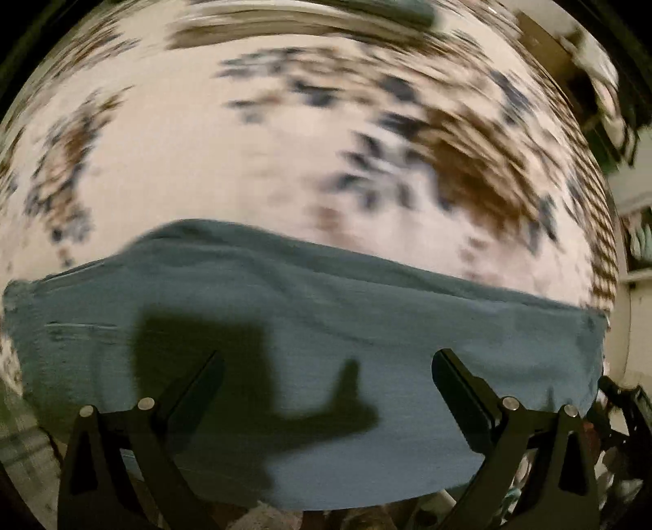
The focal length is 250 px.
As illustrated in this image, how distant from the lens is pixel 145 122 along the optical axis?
0.586 feet

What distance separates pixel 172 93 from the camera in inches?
7.19

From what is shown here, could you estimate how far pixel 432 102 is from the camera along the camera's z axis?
222 millimetres

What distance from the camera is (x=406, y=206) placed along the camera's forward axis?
225 mm

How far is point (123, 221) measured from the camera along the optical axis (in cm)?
18.2

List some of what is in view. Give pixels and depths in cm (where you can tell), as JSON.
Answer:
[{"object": "blue denim pants", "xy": [326, 325]}, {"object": "floral blanket", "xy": [245, 155], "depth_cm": 20.1}]

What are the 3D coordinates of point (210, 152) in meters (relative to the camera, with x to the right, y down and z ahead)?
(-0.111, -0.121, 0.194)

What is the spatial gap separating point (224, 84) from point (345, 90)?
5.20 inches

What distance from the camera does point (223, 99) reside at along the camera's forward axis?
0.19m

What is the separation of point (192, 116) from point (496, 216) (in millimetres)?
353

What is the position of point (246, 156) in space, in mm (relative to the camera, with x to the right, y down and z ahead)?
(-76, -115, 202)

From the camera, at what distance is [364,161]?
0.22 meters

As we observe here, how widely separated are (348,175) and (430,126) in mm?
122

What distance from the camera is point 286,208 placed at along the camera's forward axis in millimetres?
214

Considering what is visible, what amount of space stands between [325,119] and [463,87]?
214 millimetres
